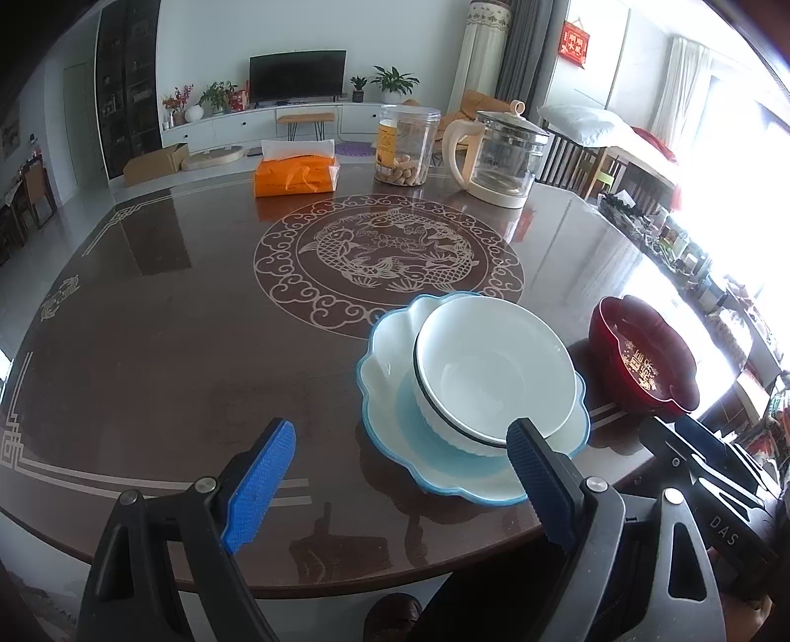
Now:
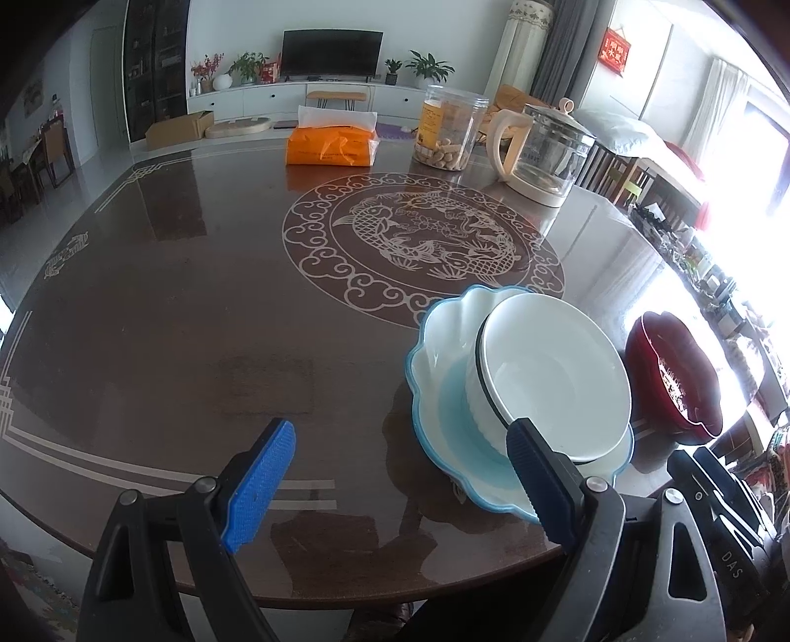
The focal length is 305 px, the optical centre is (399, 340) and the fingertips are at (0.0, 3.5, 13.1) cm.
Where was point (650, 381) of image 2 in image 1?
[613, 364]
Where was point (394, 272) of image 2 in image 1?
[355, 291]
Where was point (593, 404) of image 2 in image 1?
[540, 391]
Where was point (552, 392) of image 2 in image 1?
[498, 385]
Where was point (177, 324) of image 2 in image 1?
[167, 354]
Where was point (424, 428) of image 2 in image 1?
[376, 429]
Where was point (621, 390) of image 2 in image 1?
[568, 376]
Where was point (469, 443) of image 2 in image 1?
[428, 440]
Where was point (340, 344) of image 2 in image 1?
[308, 361]
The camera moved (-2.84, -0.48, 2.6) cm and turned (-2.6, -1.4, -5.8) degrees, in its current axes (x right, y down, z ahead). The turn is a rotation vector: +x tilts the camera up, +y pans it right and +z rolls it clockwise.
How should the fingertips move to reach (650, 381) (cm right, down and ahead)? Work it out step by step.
In image 1: (613, 364)
Lens distortion: too large to triangulate
Depth by eye ≈ 22.1 cm
Right of the camera ≈ 24.6 cm
Down from the camera ≈ 4.0 cm
Offset = (right, down, depth) - fingertips = (24.6, 4.0, 22.1) - (0.0, 3.5, 13.1) = (24.6, 0.5, 9.0) cm
Would the fingertips close on that exact spot? no
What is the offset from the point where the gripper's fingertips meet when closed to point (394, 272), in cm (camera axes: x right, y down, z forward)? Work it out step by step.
In image 1: (355, 291)
Lens distortion: small
With the camera's turn undone = (355, 291) rotated by (2.6, 1.4, 5.8) degrees = (368, 273)
Shift in x = 368 - 394 = -26 px
Pixels from centre = 368 - 399 = -31 px
Depth = (focal length × move right - pixels from centre × move ahead) / shift = (305 × (-2.84) - (-31) × 2.6) / (-26) = (-866.2 - (-80.6)) / (-26) = -785.6 / (-26) = 30.2 cm
Right of the camera = (x - centre x) × depth / focal length = (394 - 399) × 30.2 / 305 = -0.5 cm
Down from the camera = (y - centre y) × depth / focal length = (272 - 340) × 30.2 / 305 = -6.7 cm
Offset = (right, down, depth) - fingertips = (-0.5, -6.7, 30.2) - (0.0, 3.5, 13.1) = (-0.5, -10.2, 17.1) cm
Would the fingertips close on that exact spot? no
